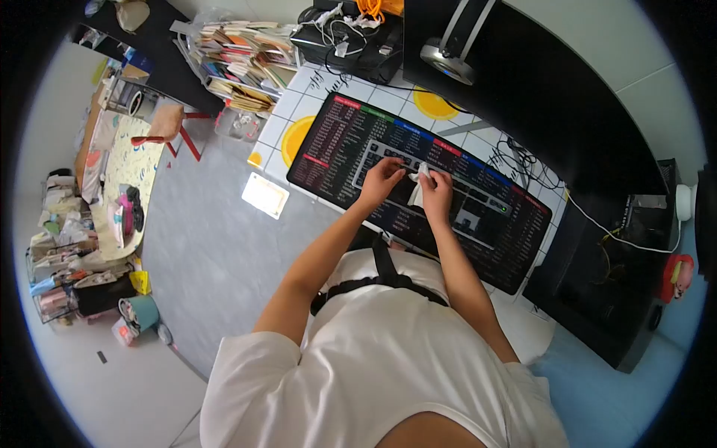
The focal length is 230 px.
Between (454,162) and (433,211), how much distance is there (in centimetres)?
21.4

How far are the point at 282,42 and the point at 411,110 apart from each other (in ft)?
1.684

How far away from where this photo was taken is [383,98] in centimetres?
57.6

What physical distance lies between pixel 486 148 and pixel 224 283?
199.4 centimetres

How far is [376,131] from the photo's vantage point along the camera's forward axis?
0.578 meters

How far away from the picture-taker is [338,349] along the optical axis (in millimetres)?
197

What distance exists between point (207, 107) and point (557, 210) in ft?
7.018

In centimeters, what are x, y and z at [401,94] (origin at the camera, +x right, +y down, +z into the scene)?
(9.4, -36.2, 57.2)

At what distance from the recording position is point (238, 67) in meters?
0.882

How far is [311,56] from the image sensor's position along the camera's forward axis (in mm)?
542

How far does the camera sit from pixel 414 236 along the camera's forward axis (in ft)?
1.938

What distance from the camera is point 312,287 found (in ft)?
1.181

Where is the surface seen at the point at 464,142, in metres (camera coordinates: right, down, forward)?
(0.260, -0.216, 0.555)

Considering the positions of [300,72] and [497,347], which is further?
[300,72]

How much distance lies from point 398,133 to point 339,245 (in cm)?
34.7

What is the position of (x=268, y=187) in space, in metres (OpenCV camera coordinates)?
(-1.787, -0.638, 3.853)

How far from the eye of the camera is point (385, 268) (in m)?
0.394

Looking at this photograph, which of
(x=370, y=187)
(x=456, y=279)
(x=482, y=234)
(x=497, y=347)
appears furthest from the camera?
(x=482, y=234)

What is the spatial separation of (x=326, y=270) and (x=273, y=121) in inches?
19.63

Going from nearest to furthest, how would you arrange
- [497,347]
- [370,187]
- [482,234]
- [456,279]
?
[497,347] → [456,279] → [370,187] → [482,234]

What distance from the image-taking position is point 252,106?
996mm

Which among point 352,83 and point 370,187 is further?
point 352,83

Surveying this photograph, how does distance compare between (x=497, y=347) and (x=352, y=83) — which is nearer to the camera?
(x=497, y=347)
